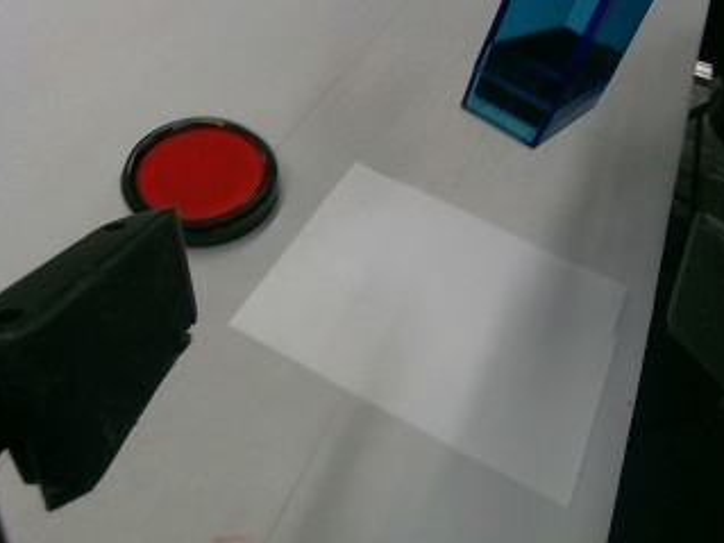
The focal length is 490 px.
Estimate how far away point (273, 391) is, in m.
0.190
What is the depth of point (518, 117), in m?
0.108
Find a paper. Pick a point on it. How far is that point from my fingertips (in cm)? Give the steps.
Where the fingertips would meet: at (421, 251), depth ~ 10.8 cm
Paper: at (450, 323), depth ~ 21.3 cm
Forward = object depth - fingertip depth = 21.3 - 10.8 = 10.5 cm
Right of the fingertips ~ 1.7 cm
Down from the fingertips ~ 2.7 cm
Total distance = sqrt(forward**2 + right**2 + down**2) = sqrt(10.5**2 + 1.7**2 + 2.7**2) = 11.0 cm
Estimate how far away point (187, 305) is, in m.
0.086
